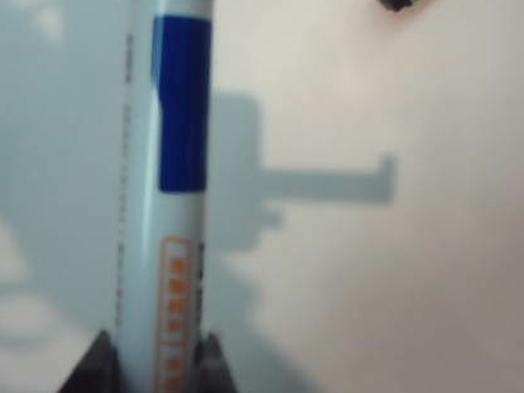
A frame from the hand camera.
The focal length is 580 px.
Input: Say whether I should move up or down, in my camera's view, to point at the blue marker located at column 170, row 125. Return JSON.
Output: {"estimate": "up"}
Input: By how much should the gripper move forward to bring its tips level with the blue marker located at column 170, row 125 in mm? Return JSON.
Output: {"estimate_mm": 7}
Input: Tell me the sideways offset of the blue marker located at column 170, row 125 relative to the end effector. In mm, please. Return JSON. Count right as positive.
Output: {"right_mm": 3}
